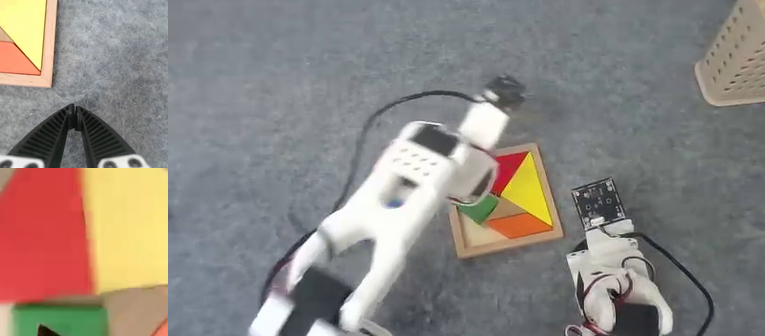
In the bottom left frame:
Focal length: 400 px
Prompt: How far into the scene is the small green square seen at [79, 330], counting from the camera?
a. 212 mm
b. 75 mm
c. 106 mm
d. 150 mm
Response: d

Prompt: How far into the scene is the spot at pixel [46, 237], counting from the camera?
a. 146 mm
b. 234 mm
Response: a

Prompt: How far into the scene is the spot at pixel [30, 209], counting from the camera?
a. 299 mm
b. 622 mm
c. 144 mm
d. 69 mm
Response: c

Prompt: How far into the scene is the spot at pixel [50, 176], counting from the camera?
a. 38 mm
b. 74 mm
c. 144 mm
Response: c

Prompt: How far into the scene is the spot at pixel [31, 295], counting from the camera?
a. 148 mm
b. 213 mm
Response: a

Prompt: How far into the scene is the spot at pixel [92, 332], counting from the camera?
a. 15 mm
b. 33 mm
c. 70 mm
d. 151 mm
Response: d

